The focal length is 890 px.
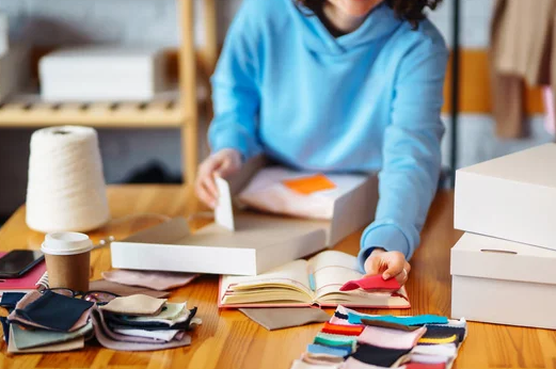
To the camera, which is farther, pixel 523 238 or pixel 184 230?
pixel 184 230

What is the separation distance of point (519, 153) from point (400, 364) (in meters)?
0.46

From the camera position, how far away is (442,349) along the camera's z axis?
1.17 m

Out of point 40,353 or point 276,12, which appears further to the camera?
point 276,12

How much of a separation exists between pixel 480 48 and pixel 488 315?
1.95 m

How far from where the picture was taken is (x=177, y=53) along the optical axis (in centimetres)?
306

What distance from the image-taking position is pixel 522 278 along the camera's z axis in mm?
1238

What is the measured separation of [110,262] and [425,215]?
1.82 feet

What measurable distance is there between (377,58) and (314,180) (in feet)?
0.92

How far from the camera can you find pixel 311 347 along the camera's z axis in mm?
1181

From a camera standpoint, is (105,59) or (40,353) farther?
(105,59)

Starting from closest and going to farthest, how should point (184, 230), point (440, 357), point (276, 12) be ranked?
point (440, 357), point (184, 230), point (276, 12)

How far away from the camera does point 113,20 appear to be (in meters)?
3.07

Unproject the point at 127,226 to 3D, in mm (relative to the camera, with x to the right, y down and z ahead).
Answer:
(-287, 81, 1703)

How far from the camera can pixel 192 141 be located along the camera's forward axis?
2.77 m

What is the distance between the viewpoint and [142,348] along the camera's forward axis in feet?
3.91

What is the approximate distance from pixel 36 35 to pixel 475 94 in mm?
1543

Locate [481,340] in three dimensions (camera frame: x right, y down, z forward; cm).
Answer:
(28, 22, 122)

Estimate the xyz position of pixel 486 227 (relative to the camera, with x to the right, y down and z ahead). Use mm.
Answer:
(306, 63, 1304)

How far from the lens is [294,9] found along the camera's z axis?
1.78m

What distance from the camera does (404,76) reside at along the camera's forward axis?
68.9 inches

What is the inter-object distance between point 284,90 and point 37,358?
88 cm

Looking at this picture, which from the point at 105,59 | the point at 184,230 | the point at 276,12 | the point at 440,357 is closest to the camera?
the point at 440,357
